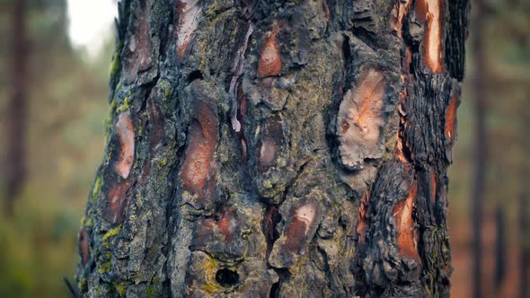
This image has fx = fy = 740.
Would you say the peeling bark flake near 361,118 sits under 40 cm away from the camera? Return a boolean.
False
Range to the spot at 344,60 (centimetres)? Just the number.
66.4
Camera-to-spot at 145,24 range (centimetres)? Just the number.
70.2
